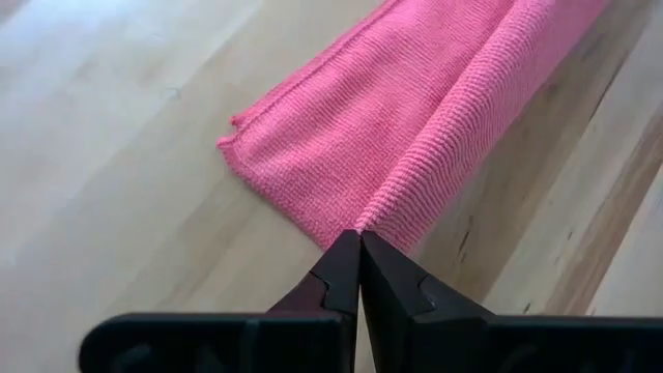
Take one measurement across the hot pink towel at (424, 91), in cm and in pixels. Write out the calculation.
True size ≈ 9.2 cm
Edges: (350, 32), (491, 145)
Apparent size = sqrt((491 - 350)^2 + (145 - 32)^2) = 181 px
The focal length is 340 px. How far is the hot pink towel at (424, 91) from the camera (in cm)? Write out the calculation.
Depth = focal length * true size / apparent size = 340 * 9.2 / 181 = 17.3 cm
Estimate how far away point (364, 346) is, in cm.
14.8
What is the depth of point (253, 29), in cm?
17.4
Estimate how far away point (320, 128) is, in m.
0.162
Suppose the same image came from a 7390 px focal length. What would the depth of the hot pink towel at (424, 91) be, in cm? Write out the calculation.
Depth = focal length * true size / apparent size = 7390 * 9.2 / 181 = 375.6 cm
